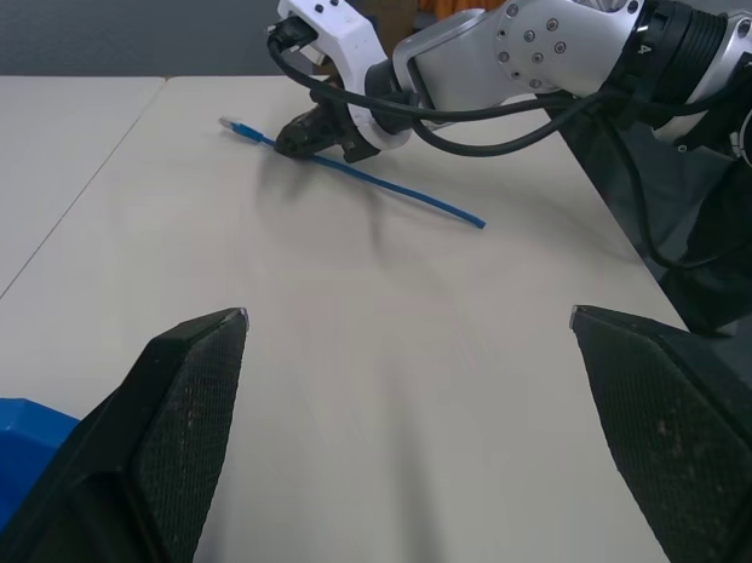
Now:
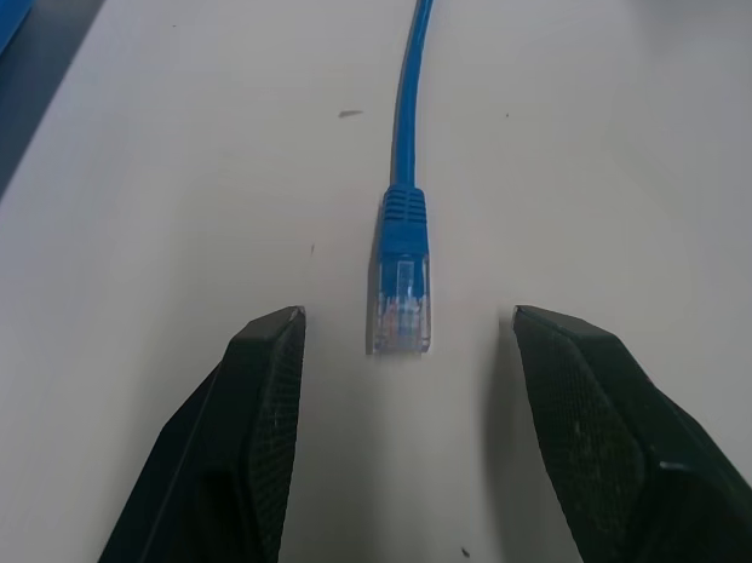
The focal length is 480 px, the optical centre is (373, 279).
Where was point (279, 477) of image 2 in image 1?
on the gripper
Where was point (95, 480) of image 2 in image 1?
out of view
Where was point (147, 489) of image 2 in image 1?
on the gripper
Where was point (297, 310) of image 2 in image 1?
on the gripper
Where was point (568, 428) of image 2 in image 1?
on the gripper
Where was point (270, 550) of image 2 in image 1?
on the gripper
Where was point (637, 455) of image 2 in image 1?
on the gripper
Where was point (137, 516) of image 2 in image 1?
on the gripper
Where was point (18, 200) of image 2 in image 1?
out of view
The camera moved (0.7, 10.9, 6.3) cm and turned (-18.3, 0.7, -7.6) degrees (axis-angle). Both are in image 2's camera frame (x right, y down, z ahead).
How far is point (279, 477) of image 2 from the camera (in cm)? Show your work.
In image 1: it moves with the camera, so can't triangulate
Depth by eye ≈ 7.7 cm
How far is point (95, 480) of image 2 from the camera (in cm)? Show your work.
In image 1: out of view, so can't triangulate
Depth by eye ≈ 9.1 cm
